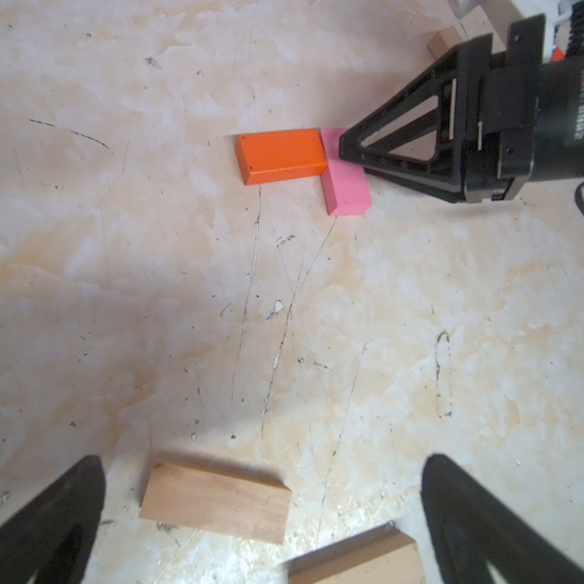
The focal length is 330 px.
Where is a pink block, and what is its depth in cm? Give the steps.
Pixel: (346, 189)
Edge pixels: (335, 128), (350, 215)
Size in pixels = √((350 − 335)² + (215 − 128)²) = 88 px
Actual size ≈ 6.4 cm
Distance = focal length × actual size ÷ size in pixels = 330 × 6.4 ÷ 88 = 24.0 cm
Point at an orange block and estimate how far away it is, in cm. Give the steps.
Pixel: (274, 155)
Edge pixels: (277, 132), (284, 179)
Size in pixels = √((284 − 277)² + (179 − 132)²) = 48 px
Actual size ≈ 3.1 cm
Distance = focal length × actual size ÷ size in pixels = 330 × 3.1 ÷ 48 = 21.3 cm
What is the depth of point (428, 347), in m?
0.237
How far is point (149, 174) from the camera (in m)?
0.214
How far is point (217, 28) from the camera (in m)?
0.258
